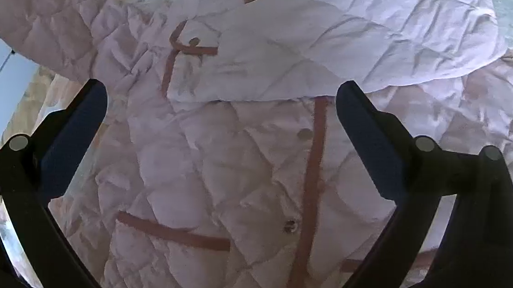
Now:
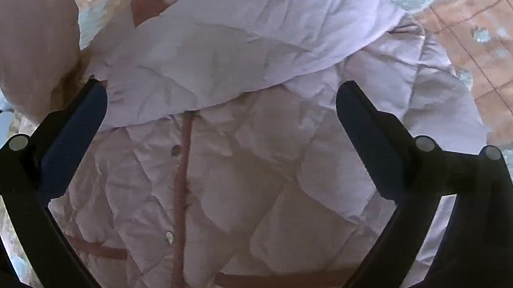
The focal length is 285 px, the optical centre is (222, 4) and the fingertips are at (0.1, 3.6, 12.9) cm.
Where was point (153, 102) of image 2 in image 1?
[290, 80]
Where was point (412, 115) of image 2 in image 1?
out of view
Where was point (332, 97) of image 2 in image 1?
[459, 101]
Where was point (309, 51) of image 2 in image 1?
[451, 60]
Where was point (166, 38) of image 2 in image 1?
[304, 19]
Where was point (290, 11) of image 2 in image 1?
[435, 22]
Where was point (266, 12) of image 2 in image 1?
[414, 18]
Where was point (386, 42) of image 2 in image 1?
[499, 66]
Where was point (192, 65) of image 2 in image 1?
[337, 51]
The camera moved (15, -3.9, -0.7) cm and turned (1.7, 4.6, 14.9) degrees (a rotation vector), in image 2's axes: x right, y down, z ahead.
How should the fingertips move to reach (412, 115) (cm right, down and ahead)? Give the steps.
In image 1: out of view, so can't triangulate
Depth by eye ≈ 16.4 cm
Right of the camera ≈ 14.2 cm
Down from the camera ≈ 8.3 cm
From the fingertips = (right, down, depth) − fingertips = (14.2, 8.3, 16.4) − (0.1, 3.6, 12.9) = (14.1, 4.7, 3.5) cm
Between the fingers? no
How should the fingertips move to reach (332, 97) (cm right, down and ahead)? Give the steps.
In image 1: (459, 101)
Lens distortion: too large to triangulate
Depth by eye ≈ 22.4 cm
Right of the camera ≈ 9.6 cm
Down from the camera ≈ 8.1 cm
From the fingertips = (right, down, depth) − fingertips = (9.6, 8.1, 22.4) − (0.1, 3.6, 12.9) = (9.5, 4.5, 9.5) cm
Between the fingers? no
